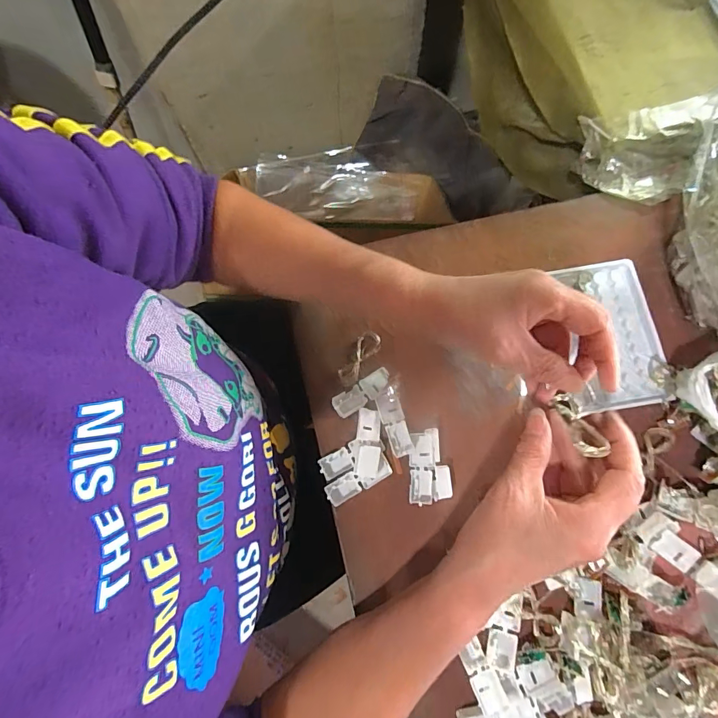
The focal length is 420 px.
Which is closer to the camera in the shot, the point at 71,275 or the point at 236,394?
the point at 71,275

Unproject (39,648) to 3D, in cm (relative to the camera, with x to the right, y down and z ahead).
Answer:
(-11.9, 10.8, 15.5)

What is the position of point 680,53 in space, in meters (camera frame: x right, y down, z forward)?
(0.314, -0.298, 0.409)

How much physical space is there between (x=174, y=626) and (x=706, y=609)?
351mm

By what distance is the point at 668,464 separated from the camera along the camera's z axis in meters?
0.351

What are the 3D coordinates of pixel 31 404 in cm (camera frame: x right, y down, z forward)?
(-12.6, 1.8, 16.1)

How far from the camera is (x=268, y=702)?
30.5 centimetres

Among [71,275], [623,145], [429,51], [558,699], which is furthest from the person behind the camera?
[429,51]

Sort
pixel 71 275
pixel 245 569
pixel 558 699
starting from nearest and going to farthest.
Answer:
pixel 71 275, pixel 245 569, pixel 558 699

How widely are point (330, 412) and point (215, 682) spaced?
193mm

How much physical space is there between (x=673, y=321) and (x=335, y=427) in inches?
12.86

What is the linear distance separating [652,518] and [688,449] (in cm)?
7.5

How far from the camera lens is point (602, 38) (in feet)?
1.345

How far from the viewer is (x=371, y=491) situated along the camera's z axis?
0.340m

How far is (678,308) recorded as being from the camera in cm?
38.7

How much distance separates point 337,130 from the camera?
2.902 feet

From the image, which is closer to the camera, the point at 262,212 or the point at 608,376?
the point at 608,376

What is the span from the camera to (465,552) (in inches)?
9.79

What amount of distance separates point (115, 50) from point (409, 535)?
866 millimetres

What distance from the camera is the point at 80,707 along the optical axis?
0.164m

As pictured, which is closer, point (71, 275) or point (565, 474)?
point (71, 275)

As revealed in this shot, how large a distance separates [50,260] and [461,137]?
831 mm

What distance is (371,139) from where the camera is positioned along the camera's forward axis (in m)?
0.863
